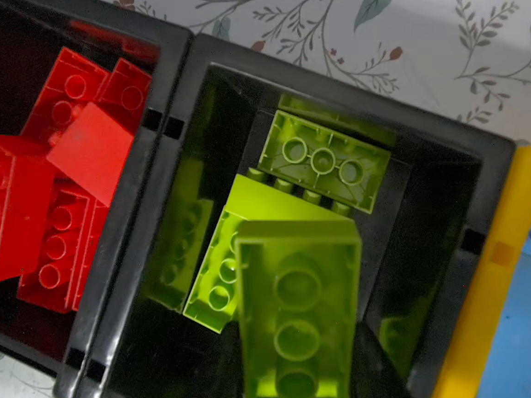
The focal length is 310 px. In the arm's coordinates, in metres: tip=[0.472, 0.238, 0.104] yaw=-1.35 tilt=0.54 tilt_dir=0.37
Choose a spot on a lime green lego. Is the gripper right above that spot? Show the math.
Lime green lego: pixel (298, 275)
Where the gripper would land: (302, 340)
Gap right in the picture ≈ 0.001 m
Gap up in the picture ≈ 0.022 m
Picture right, in the arm's axes = (cos(yaw), sin(yaw)) = (cos(-1.35), sin(-1.35)) = (0.219, -0.976)
Picture up, in the arm's axes = (-sin(yaw), cos(yaw)) = (0.976, 0.219)
Move = gap right × picture right + gap up × picture up = 0.001 × (0.219, -0.976) + 0.022 × (0.976, 0.219) = (0.022, 0.004) m
Goal = tip + move = (0.472, 0.238) + (0.022, 0.004) = (0.494, 0.242) m
Distance to move = √(0.022² + 0.004²) = 0.022 m
Lined up (within 0.02 m)? 0.022 ≥ 0.02, so no
